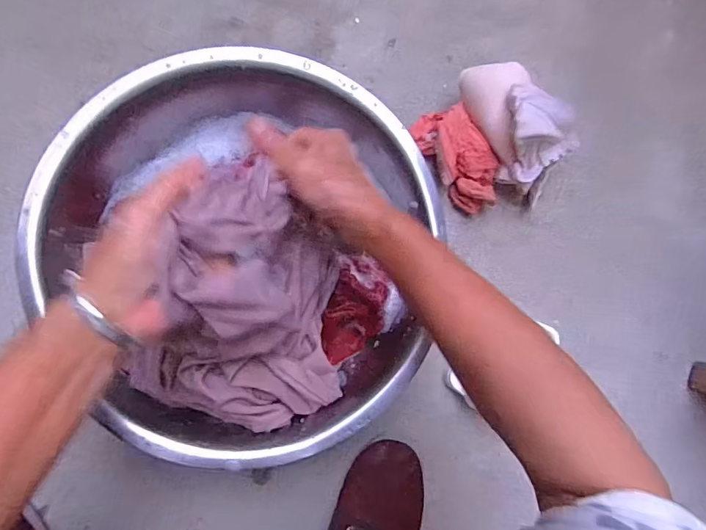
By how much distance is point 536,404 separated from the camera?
25.3 cm

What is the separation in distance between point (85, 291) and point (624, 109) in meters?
0.64

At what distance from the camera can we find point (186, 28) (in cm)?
49.6

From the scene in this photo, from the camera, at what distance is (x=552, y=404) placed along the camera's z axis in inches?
9.79

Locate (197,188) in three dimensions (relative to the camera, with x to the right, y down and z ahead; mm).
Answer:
(-97, -48, 264)

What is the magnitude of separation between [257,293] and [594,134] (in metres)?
0.50

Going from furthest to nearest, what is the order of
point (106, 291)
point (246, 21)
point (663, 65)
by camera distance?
point (663, 65), point (246, 21), point (106, 291)

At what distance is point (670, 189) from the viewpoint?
0.53m

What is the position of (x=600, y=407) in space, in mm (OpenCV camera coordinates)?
(150, 86, 257)

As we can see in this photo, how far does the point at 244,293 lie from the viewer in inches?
11.39

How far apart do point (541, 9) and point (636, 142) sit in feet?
0.71

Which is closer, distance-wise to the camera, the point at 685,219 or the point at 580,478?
the point at 580,478

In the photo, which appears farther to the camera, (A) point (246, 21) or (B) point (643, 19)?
(B) point (643, 19)

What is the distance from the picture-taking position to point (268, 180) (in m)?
0.30

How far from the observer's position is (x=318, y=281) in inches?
16.12

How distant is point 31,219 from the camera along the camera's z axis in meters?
0.35

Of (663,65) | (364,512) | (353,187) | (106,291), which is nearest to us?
(106,291)

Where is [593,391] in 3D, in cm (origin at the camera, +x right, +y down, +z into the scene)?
(14.6, 7.7, 25.8)

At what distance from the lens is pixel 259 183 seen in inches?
11.63

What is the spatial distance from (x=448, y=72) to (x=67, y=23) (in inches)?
17.49

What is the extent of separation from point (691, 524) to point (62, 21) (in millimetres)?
682

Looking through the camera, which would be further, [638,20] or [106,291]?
[638,20]

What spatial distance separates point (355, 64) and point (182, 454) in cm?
45.6
